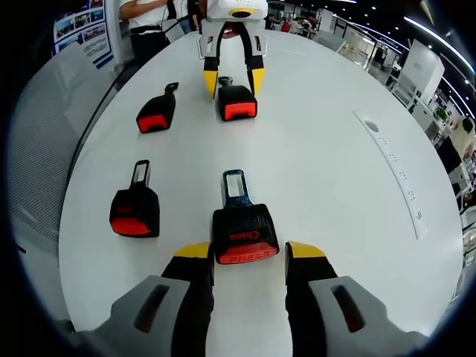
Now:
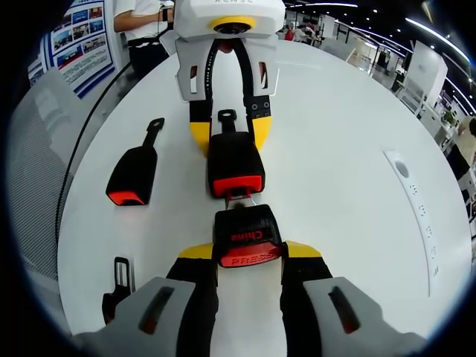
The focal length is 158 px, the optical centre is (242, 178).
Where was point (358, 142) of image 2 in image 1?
[330, 103]
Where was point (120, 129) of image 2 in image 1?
[138, 92]
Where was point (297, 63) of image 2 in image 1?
[287, 50]
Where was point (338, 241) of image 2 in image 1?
[309, 152]
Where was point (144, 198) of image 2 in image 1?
[167, 122]
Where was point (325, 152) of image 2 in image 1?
[299, 104]
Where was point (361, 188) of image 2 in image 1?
[329, 127]
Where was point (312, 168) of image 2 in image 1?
[288, 111]
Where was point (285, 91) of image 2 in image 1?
[272, 68]
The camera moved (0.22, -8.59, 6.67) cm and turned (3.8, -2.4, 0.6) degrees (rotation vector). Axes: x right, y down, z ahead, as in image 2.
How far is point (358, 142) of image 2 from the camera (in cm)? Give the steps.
Match in image 1: (330, 103)
Lens distortion: too large to triangulate
Depth ~ 21.1 cm
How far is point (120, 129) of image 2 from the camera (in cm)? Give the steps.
Match in image 1: (138, 92)
Lens distortion: too large to triangulate
Depth ~ 23.6 cm
